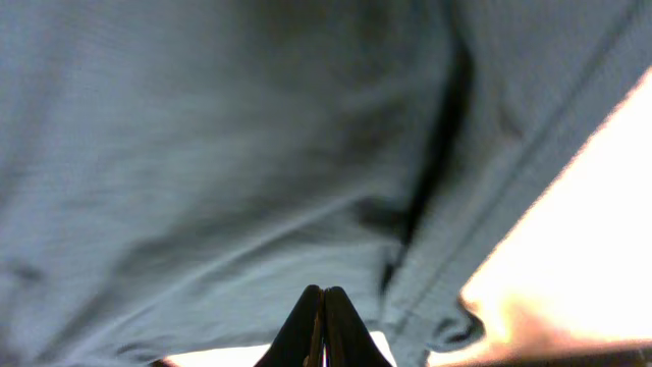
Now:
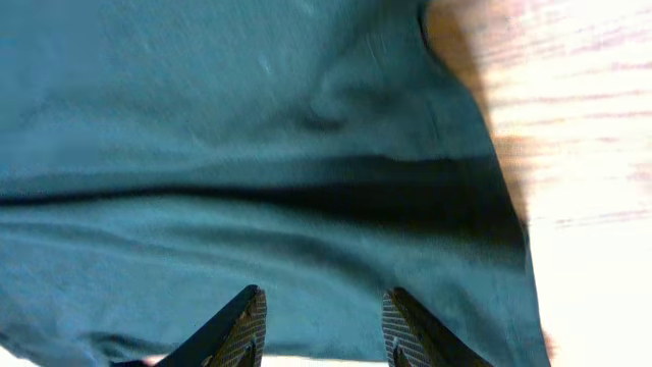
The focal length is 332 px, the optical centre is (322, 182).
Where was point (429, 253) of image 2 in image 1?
[336, 201]
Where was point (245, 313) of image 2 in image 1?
on the gripper
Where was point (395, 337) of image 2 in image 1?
on the gripper
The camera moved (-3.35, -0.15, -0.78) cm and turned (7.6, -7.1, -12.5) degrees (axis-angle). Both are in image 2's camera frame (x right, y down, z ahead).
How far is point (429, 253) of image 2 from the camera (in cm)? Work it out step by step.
Same point in image 1: (336, 201)
Lens distortion: small
Corrected for the turn = (336, 201) rotated by (-7.6, 7.1, 12.5) degrees = (368, 253)
Parallax in x = 368 - 429 = -61 px
Pixels from centre = 368 - 322 = 46 px
Depth = (focal length * move right - pixels from centre * move ahead) / parallax = (332 * (-3.35) - 46 * (-0.78)) / (-61) = (-1112.2 - (-35.88)) / (-61) = -1076.32 / (-61) = 17.6 cm
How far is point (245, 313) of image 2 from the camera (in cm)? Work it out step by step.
Same point in image 1: it moves with the camera, so can't triangulate
Depth by eye ≈ 7.5 cm
